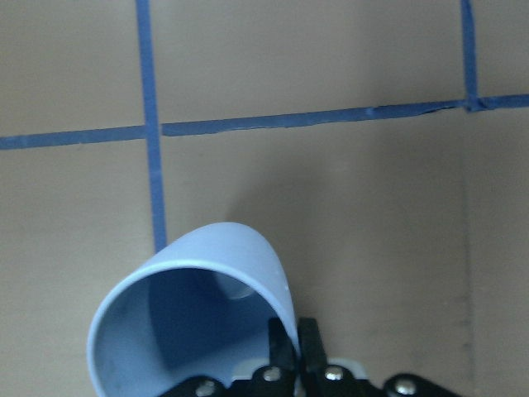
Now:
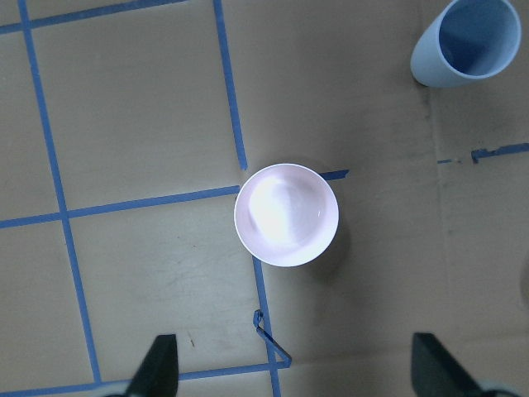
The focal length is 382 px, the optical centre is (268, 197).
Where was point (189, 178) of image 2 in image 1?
out of view
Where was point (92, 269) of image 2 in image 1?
out of view
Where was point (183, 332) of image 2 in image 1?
out of view
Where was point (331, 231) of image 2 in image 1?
out of view
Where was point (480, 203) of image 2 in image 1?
out of view
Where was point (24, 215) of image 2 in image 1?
out of view
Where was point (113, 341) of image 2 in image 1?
out of view
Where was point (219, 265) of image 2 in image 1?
out of view
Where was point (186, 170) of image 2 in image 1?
out of view
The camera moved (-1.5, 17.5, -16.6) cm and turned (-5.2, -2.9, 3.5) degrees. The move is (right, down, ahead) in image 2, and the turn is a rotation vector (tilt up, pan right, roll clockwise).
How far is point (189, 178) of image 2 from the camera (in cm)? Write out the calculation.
Same point in image 1: out of view, so can't triangulate
Estimated depth: about 48.1 cm
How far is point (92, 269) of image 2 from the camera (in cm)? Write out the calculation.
Same point in image 1: out of view, so can't triangulate
Estimated depth: about 49.9 cm
